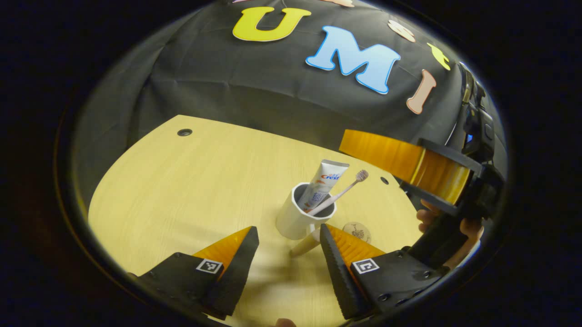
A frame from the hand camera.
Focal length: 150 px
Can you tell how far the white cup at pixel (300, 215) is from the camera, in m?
Somewhere near 0.214 m.

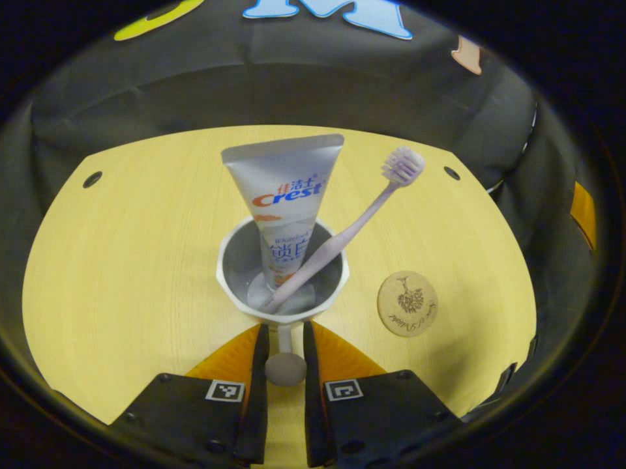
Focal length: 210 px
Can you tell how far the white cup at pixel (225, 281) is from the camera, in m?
Somewhere near 0.114 m.

